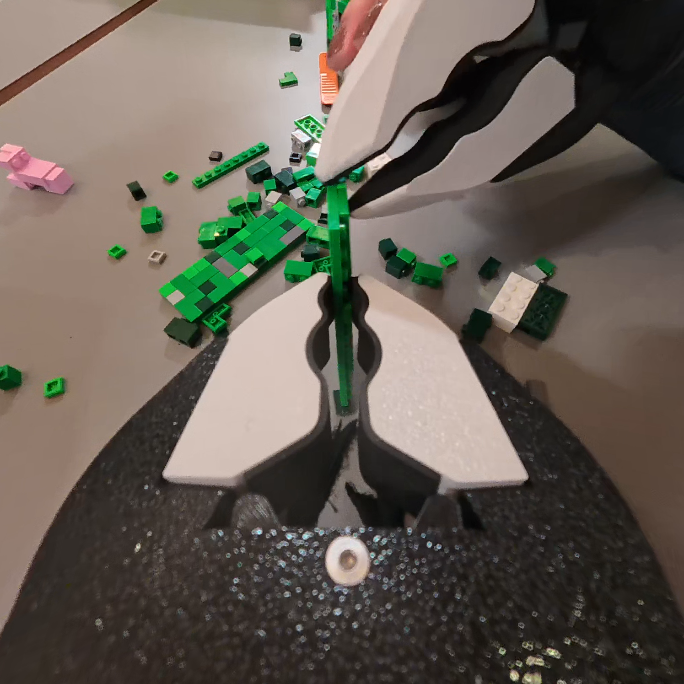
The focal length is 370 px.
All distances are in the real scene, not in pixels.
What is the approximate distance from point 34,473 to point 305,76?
1.167 feet

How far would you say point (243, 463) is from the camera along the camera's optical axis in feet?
0.224

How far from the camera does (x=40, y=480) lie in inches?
6.79

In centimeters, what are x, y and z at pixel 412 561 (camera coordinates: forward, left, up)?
(5.3, -0.9, -2.9)

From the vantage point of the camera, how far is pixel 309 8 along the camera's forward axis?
38.2cm

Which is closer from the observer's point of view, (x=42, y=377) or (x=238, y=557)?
(x=238, y=557)

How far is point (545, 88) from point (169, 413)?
0.496ft

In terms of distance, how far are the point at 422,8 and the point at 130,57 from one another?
38.7 centimetres

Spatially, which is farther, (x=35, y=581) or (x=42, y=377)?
(x=42, y=377)

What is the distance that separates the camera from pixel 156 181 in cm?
25.7

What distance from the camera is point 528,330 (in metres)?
0.199

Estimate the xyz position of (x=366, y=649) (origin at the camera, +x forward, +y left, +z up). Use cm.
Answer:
(4.6, -0.3, -3.4)

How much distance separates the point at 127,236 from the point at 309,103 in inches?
7.51

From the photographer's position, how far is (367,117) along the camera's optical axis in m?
0.103

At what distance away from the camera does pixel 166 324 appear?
0.677 feet

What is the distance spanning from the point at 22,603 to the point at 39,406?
0.171 metres

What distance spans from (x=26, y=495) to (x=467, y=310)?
230 millimetres

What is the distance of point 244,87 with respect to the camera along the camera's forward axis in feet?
1.021

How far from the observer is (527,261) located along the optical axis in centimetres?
22.4

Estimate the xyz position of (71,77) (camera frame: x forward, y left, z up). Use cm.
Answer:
(31.8, 25.2, 24.8)
